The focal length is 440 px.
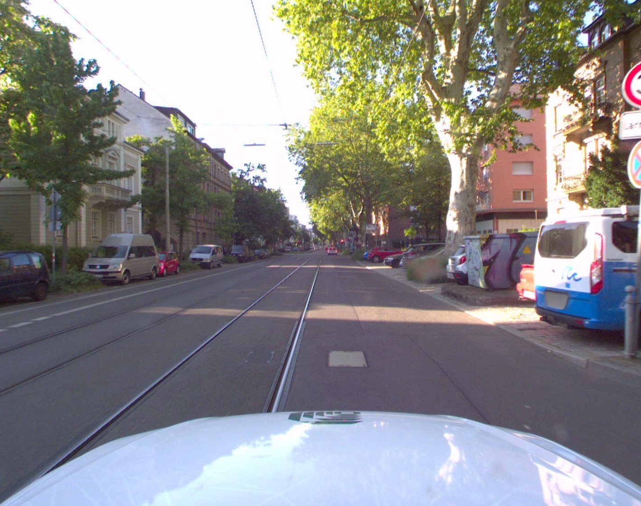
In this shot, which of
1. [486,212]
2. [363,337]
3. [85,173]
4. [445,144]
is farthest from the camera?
[486,212]

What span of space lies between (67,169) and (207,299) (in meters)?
9.00

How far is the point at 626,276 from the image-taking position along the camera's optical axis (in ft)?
20.7

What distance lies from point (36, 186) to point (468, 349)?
2246 cm

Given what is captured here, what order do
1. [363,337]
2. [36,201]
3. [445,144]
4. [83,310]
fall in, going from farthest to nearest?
1. [36,201]
2. [445,144]
3. [83,310]
4. [363,337]

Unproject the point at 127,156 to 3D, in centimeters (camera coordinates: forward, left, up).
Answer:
(3588, 1575, 779)

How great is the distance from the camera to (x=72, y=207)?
17.4 m

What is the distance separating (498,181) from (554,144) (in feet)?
38.8

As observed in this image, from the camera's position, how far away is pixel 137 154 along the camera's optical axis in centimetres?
3760

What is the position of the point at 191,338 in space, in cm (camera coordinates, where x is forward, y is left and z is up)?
(743, 217, -141)

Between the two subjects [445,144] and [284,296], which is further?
[445,144]

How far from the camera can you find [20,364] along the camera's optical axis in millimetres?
6014

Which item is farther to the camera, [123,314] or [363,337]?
[123,314]

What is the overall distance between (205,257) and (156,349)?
29.0 metres

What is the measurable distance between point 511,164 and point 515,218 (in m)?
5.51

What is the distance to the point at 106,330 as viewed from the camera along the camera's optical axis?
8361mm

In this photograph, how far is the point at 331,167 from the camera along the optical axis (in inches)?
1828

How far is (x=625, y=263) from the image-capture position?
20.8 ft

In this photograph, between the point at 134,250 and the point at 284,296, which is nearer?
the point at 284,296

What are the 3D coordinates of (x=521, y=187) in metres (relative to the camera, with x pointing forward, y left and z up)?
(44.86, -20.52, 6.57)

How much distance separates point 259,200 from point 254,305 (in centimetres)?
5146

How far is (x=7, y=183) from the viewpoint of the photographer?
24.6 metres

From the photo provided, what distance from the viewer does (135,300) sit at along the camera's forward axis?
528 inches
